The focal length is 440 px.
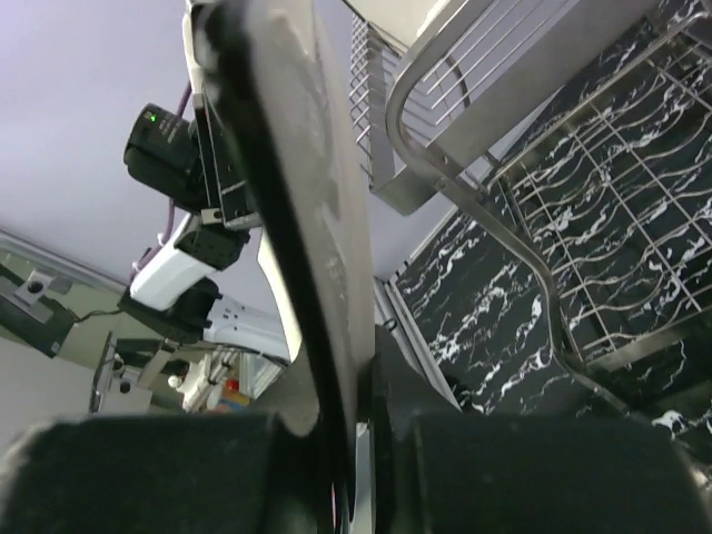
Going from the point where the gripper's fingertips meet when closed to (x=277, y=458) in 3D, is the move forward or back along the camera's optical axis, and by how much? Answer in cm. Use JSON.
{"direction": "back", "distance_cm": 10.4}

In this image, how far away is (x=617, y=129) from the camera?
24.99 inches

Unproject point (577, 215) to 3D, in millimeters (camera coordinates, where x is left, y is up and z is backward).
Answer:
(-312, 81, -620)

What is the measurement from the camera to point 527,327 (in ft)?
1.963

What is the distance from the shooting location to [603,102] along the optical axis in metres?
0.685

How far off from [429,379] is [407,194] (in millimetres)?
451

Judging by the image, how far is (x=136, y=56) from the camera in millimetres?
678

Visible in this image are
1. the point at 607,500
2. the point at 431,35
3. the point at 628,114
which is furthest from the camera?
the point at 628,114

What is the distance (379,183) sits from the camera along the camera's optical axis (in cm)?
29.6

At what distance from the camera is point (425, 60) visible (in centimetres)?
20.8

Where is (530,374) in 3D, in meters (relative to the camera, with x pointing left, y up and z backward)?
(-0.220, -0.133, -0.561)

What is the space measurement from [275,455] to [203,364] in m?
1.671

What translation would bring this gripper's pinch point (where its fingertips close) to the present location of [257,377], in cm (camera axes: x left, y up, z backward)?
(29.6, -28.8, -111.2)

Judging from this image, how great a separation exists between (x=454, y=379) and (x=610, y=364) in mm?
268

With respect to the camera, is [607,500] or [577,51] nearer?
[607,500]

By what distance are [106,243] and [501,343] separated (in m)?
0.740

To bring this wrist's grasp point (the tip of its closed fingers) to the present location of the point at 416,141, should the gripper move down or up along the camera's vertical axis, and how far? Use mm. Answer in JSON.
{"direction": "up", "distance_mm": 93}

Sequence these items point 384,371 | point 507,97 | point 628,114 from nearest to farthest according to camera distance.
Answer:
point 384,371 < point 507,97 < point 628,114

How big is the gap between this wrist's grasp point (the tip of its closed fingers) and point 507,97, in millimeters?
167

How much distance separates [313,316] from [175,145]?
0.353 m

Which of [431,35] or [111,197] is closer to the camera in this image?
[431,35]

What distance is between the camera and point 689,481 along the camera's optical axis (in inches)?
1.21

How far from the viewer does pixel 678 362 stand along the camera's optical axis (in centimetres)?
43.4

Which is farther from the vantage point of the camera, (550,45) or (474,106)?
(474,106)

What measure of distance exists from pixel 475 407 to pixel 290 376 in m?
0.568

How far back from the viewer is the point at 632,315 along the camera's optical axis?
492 mm

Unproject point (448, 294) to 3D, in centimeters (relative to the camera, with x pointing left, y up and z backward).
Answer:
(-15.5, -4.0, -76.6)
